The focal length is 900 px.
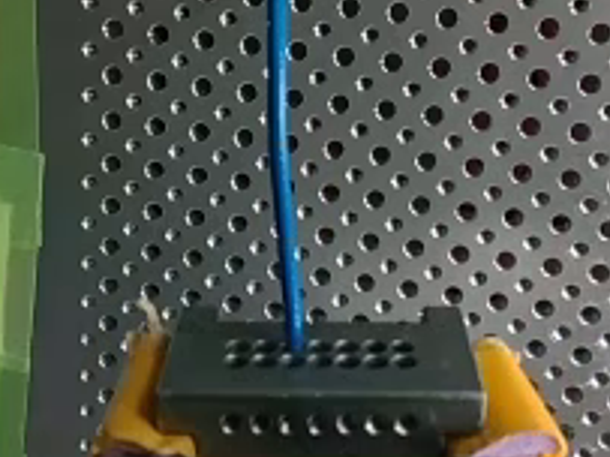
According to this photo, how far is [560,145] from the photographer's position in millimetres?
377

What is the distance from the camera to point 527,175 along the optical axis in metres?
0.386

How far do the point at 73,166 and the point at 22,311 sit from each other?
0.264 feet

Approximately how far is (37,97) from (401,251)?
0.576ft

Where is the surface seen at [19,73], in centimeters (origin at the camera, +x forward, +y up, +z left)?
(40.1, 6.8, 12.6)

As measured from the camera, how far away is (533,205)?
387 millimetres

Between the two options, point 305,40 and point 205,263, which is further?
point 205,263

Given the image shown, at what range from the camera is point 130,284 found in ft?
1.399

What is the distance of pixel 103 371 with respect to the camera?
44.5 centimetres

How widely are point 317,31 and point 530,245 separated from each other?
131 millimetres

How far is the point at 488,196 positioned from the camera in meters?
0.391

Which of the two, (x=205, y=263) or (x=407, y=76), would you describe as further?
(x=205, y=263)

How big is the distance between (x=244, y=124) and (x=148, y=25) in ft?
0.190

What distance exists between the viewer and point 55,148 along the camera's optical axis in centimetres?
41.0

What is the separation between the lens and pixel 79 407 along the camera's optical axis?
17.86 inches

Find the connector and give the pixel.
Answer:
(323, 377)

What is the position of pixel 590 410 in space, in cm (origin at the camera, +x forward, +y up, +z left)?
(41.4, -8.3, -13.1)
